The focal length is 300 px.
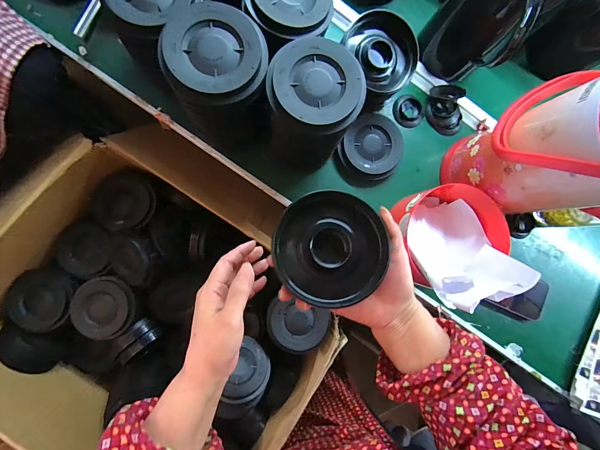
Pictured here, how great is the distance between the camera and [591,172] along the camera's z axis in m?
0.32

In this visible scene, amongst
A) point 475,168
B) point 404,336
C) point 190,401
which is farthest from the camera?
point 475,168

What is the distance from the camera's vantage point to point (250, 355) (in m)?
0.58

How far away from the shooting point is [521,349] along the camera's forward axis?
58.8cm

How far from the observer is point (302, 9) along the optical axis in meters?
0.41

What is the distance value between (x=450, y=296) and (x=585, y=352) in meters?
0.44

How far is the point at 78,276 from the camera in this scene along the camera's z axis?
621mm

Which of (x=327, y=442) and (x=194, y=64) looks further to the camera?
(x=327, y=442)

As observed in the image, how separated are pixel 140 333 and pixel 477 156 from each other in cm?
73.1

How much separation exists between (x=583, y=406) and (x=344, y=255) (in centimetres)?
65.8

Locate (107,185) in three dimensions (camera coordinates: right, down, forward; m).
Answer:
(-0.400, -0.081, 0.622)

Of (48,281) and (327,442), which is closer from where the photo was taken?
(327,442)

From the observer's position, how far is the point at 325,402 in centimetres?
68.1

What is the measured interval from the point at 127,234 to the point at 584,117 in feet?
2.40

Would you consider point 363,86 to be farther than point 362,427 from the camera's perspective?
No

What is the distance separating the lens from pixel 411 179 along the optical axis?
569 mm

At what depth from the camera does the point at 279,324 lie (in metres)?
0.57

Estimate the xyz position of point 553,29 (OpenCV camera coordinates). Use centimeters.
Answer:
(47.5, -36.6, 56.2)

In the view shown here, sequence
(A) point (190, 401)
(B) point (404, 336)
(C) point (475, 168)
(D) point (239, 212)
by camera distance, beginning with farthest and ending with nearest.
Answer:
(D) point (239, 212), (C) point (475, 168), (B) point (404, 336), (A) point (190, 401)

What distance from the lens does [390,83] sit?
1.640 feet

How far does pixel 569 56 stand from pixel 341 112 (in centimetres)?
56.7

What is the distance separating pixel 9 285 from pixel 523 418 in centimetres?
85.8

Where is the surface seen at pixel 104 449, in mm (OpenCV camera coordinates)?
(-172, 197, 263)
